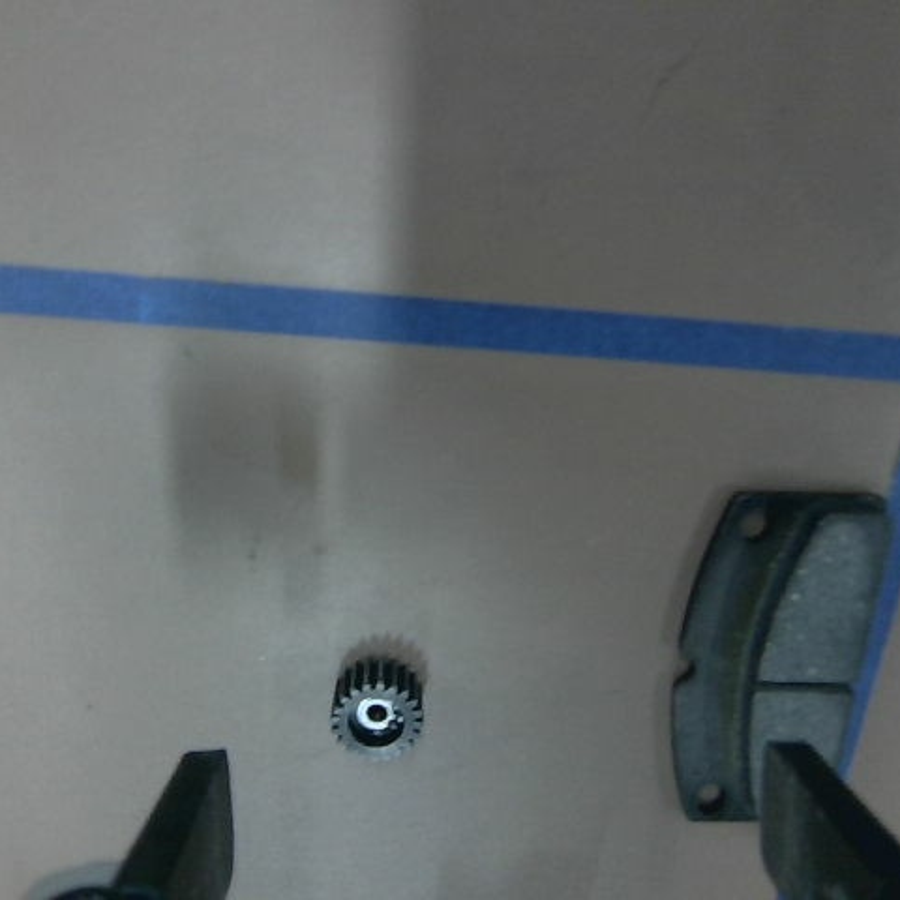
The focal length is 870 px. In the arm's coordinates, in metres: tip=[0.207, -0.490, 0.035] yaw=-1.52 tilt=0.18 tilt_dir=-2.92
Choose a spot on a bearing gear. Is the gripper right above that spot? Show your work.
Bearing gear: pixel (377, 692)
Where the gripper would land: (469, 635)
Gap right in the image ≈ -0.022 m
Gap up in the image ≈ -0.008 m
Image right, in the arm's axes = (cos(yaw), sin(yaw)) = (cos(-1.52), sin(-1.52)) = (0.051, -0.999)
Image up, in the arm's axes = (-sin(yaw), cos(yaw)) = (0.999, 0.051)
Move = gap right · image right + gap up · image up = -0.022 · (0.051, -0.999) + (-0.008) · (0.999, 0.051) = (-0.009, 0.022) m
Target = tip + move = (0.207, -0.490) + (-0.009, 0.022) = (0.198, -0.468) m
Length of the move = √((-0.009)² + 0.022²) = 0.024 m
Lined up (within 0.02 m)? 0.024 ≥ 0.02, so no
